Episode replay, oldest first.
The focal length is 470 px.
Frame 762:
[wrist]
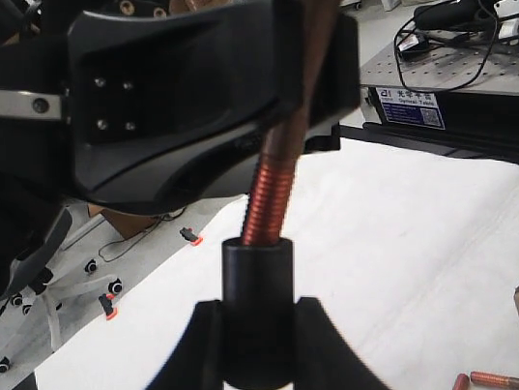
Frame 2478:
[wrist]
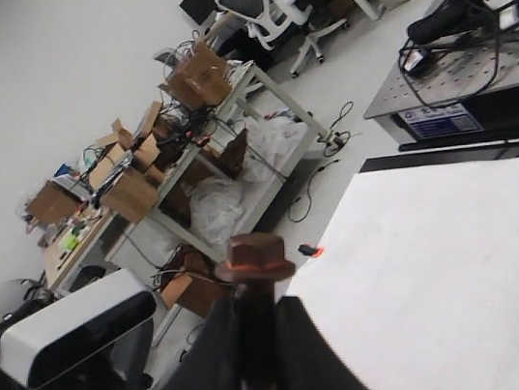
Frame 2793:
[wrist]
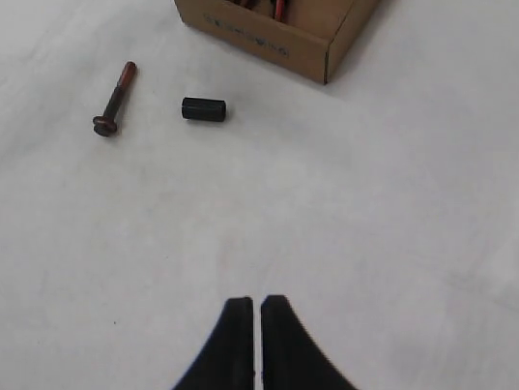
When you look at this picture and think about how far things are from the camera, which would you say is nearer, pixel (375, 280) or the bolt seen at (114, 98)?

Should be pixel (375, 280).

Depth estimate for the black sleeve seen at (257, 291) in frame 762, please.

Estimated at 10.7cm.

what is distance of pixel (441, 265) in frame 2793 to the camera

About 31.8cm.

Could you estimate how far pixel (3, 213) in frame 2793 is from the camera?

The depth is 36.7cm.

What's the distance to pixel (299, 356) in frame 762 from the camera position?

Depth: 9.2cm.

